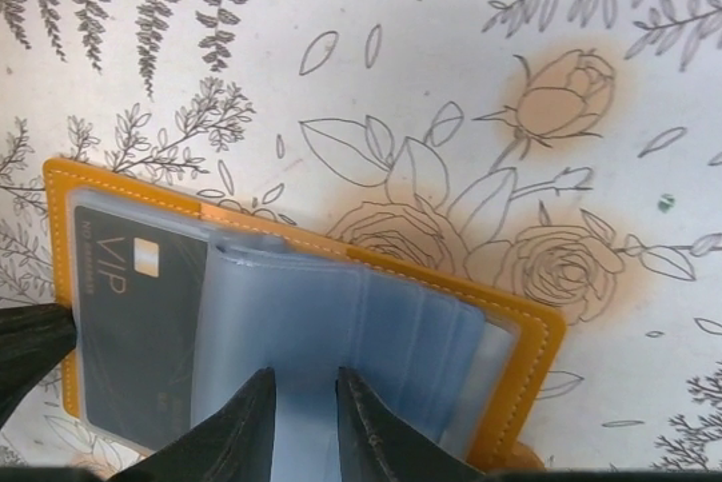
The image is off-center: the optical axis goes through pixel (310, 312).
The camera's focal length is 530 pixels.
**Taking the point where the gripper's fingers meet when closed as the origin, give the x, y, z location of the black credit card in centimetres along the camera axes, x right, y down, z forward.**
(-5.0, -3.2, 1.2)

